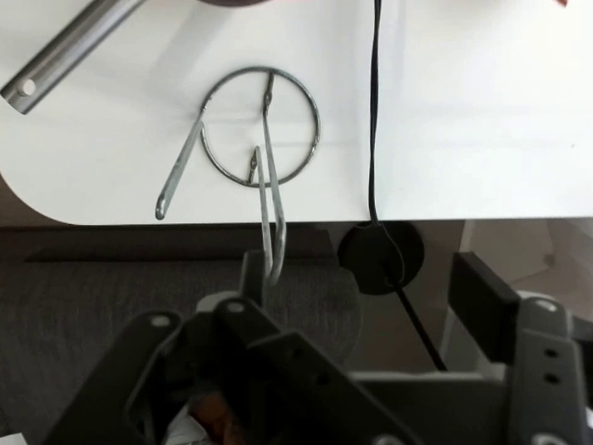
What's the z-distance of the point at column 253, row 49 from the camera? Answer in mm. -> approx. 436 millimeters
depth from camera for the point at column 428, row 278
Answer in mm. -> approx. 1654 millimeters
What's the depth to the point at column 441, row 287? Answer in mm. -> approx. 1683 millimeters
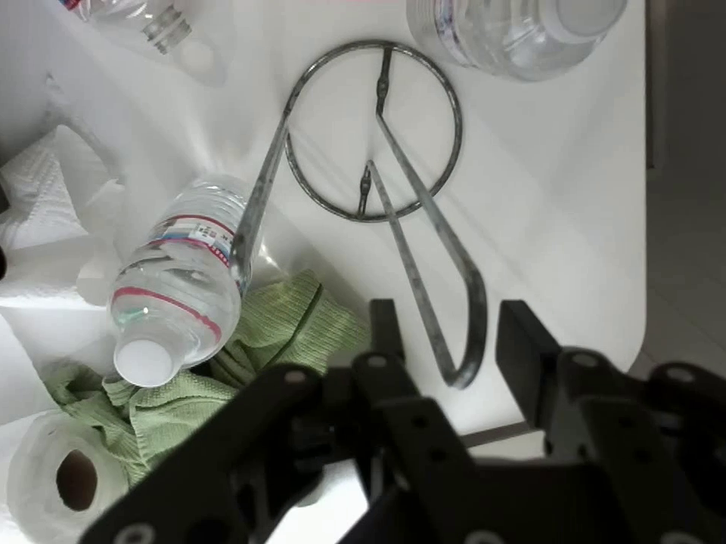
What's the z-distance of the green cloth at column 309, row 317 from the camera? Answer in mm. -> approx. 409 millimeters
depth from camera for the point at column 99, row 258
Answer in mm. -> approx. 371 millimeters
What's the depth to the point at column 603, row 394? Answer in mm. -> approx. 112 millimeters
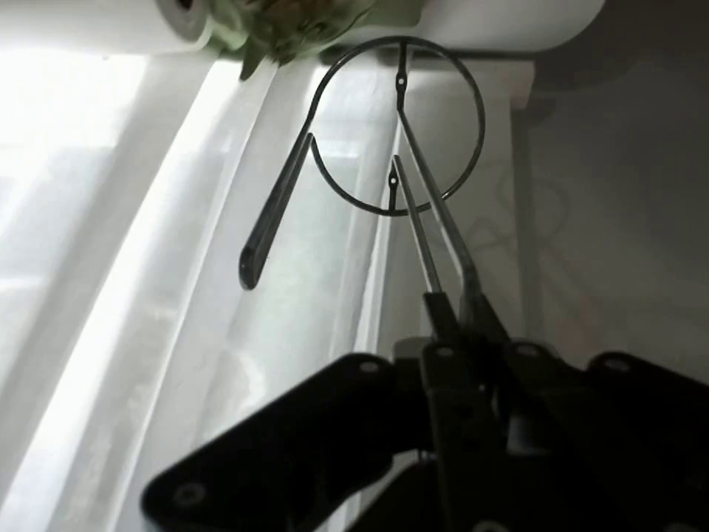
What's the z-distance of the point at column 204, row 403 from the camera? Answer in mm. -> approx. 474 millimeters
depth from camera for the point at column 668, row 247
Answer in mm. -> approx. 599 millimeters
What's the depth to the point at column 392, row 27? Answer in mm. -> approx. 699 millimeters
